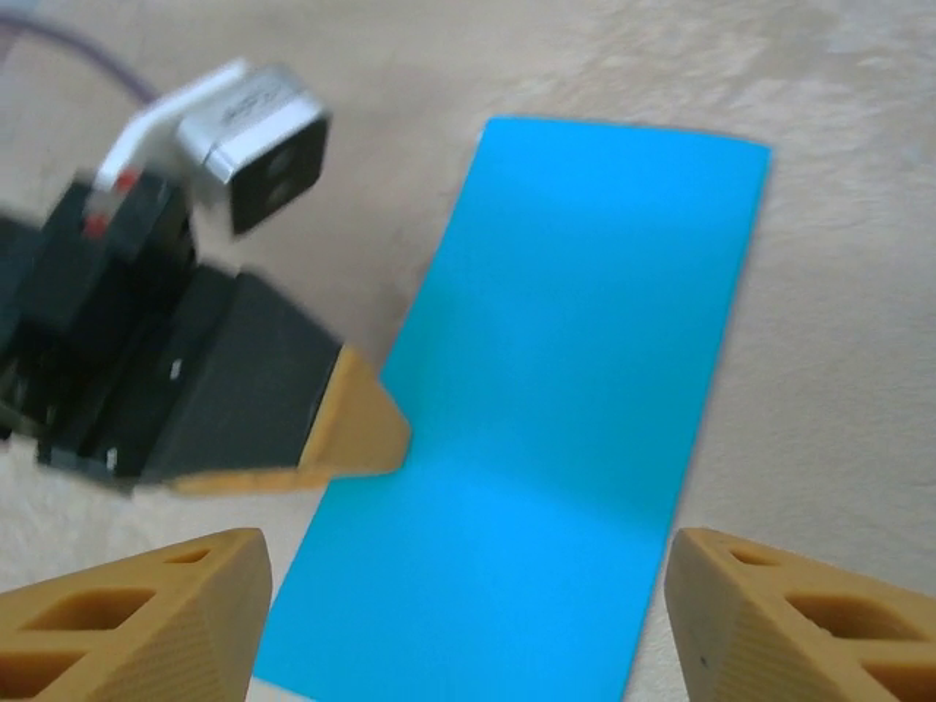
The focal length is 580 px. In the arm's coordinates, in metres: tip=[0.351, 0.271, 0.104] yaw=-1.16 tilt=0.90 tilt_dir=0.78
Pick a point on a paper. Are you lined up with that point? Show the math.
Paper: pixel (571, 397)
Where the gripper would land if it went straight down: (598, 556)
Error right in the picture ~ -0.005 m
Error up in the picture ~ 0.049 m
Picture right, in the arm's axes = (cos(yaw), sin(yaw)) = (cos(-1.16), sin(-1.16)) = (0.399, -0.917)
Picture up, in the arm's axes = (-sin(yaw), cos(yaw)) = (0.917, 0.399)
Move = error right * picture right + error up * picture up = -0.005 * (0.399, -0.917) + 0.049 * (0.917, 0.399) = (0.043, 0.024) m
Target = tip + move = (0.351, 0.271) + (0.043, 0.024) = (0.394, 0.295) m
Length of the move = sqrt(0.043**2 + 0.024**2) = 0.049 m
Lined up (within 0.02 m)? 0.049 >= 0.02, so no
